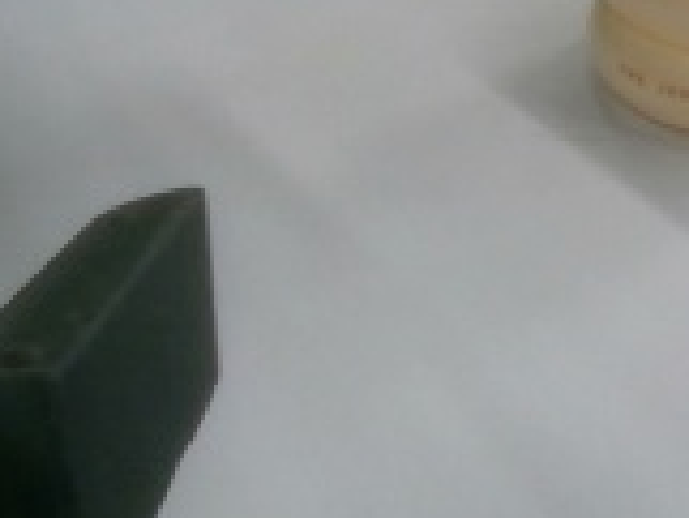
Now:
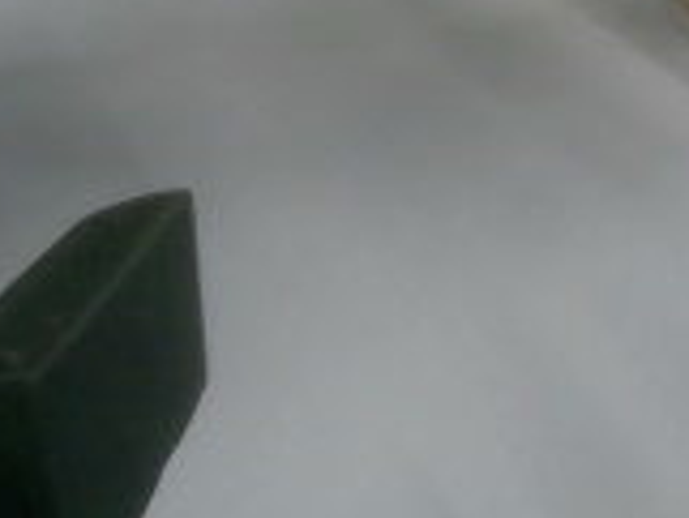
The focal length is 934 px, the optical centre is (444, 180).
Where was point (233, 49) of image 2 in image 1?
[168, 141]
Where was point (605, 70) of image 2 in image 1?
[538, 164]
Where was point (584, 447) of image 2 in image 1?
out of view
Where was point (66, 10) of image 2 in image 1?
[1, 100]
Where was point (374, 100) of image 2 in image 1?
[307, 196]
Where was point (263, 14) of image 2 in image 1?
[199, 105]
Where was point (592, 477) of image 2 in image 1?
out of view
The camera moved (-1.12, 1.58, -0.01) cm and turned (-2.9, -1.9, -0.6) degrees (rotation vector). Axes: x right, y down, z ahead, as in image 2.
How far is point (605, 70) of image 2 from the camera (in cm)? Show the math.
In image 1: (538, 164)
Lens distortion: small
With the camera's turn undone = (538, 164) rotated by (2.9, 1.9, 0.6) degrees = (570, 118)
Shift in y = 118 - 70 = 48 px
Pixels from centre = 118 - 180 = -62 px
Depth = (focal length * move down - pixels from centre * move ahead) / shift = (934 * 1.58 - (-62) * (-0.01)) / 48 = (1475.72 - 0.62) / 48 = 1475.1 / 48 = 30.7 cm
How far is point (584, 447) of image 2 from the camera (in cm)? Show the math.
In image 1: out of view, so can't triangulate
Depth by eye ~ 20.6 cm
